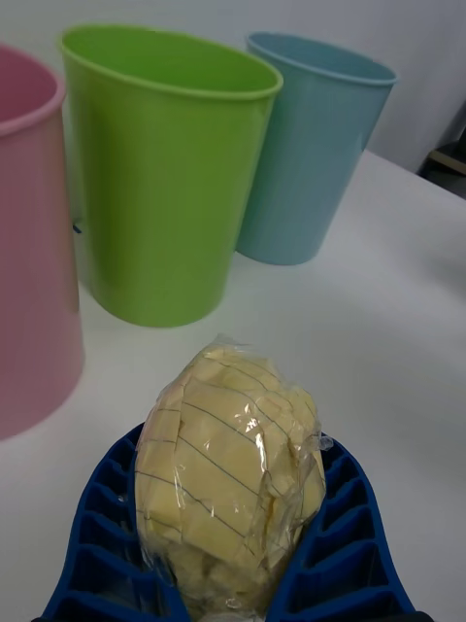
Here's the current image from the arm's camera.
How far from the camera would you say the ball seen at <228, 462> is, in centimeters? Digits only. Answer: 9
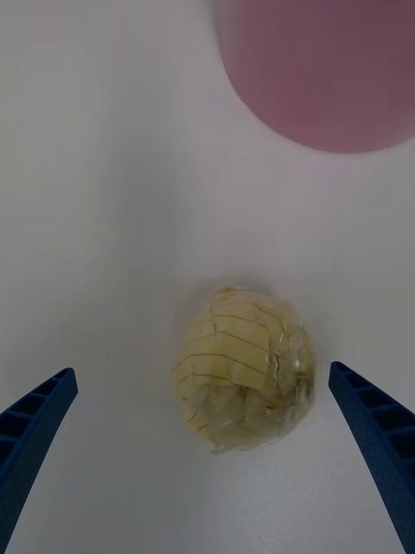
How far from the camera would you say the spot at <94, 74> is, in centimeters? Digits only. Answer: 20
